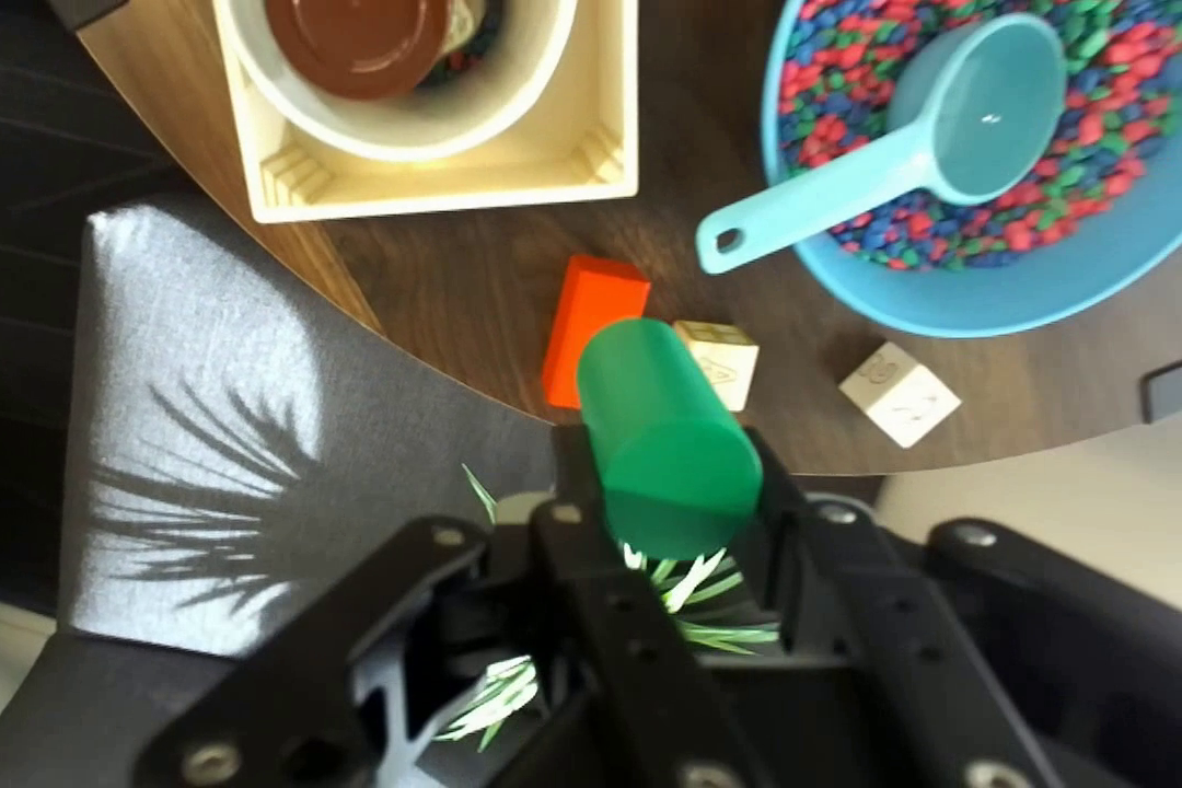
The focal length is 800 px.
Compared to 5 centimeters, is the green cylinder at (679, 466) wider? Return a boolean. False
I'd like to know which is nearer the camera: the red block at (605, 288) or the green cylinder at (679, 466). green cylinder
From where this photo was taken, how far away is the blue bowl at (980, 302) in centimetres? Number only. 31.0
